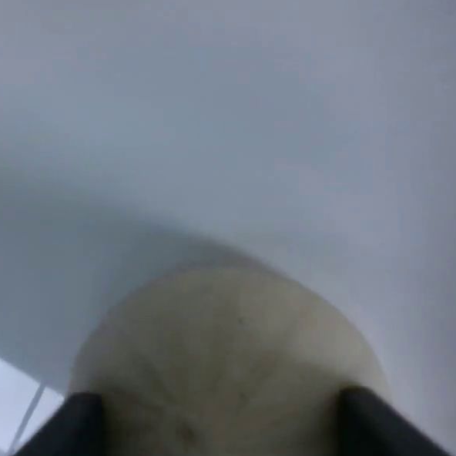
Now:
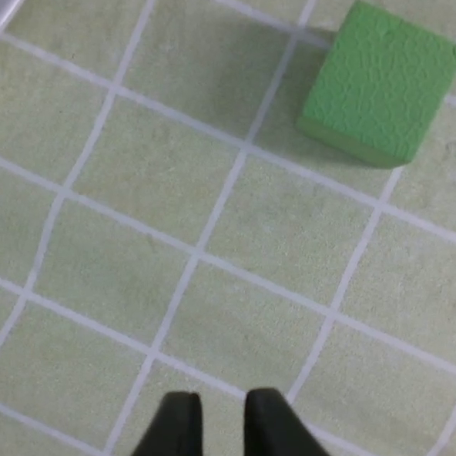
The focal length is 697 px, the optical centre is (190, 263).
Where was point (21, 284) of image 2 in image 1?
out of view
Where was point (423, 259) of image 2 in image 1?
out of view
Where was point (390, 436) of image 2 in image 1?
out of view
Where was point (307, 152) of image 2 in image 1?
out of view
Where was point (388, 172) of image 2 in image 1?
out of view
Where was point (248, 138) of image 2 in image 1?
out of view
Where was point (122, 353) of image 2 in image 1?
out of view
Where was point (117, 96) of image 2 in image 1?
out of view
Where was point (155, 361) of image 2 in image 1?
out of view
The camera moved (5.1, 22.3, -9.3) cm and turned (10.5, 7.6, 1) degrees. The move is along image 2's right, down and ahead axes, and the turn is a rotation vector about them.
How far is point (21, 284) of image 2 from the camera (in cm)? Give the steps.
Same point in image 1: out of view, so can't triangulate
Depth ≈ 24.6 cm
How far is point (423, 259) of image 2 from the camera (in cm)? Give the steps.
Same point in image 1: out of view, so can't triangulate
Depth ≈ 23.4 cm
